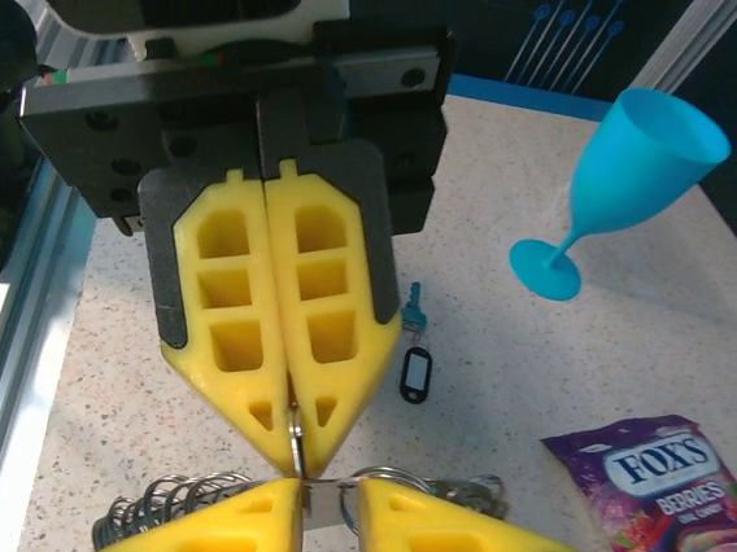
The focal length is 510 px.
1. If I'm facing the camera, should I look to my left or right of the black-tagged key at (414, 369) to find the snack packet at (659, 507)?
left
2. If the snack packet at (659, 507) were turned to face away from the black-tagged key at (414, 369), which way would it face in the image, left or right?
right
